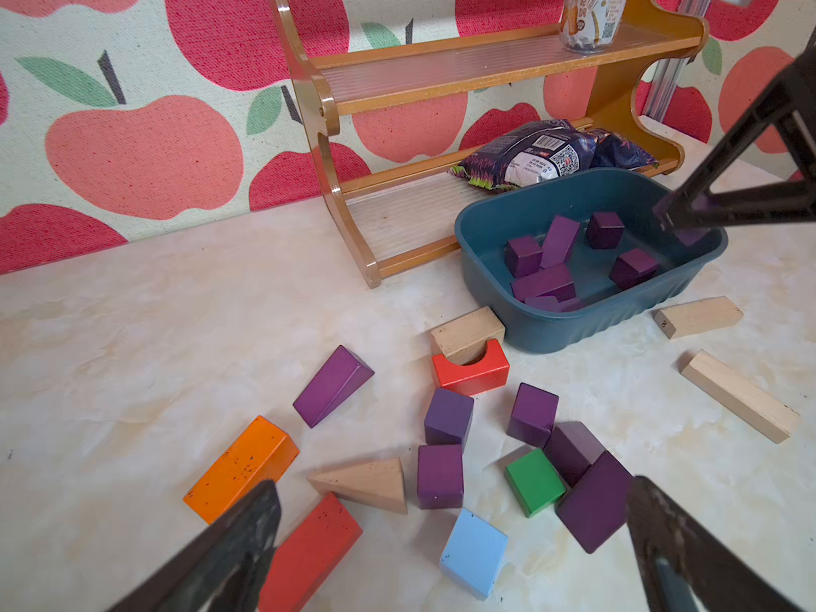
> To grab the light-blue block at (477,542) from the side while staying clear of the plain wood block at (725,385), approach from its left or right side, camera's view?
left
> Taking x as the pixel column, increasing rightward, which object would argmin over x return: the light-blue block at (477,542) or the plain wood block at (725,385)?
the light-blue block
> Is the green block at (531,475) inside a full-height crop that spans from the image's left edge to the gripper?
no
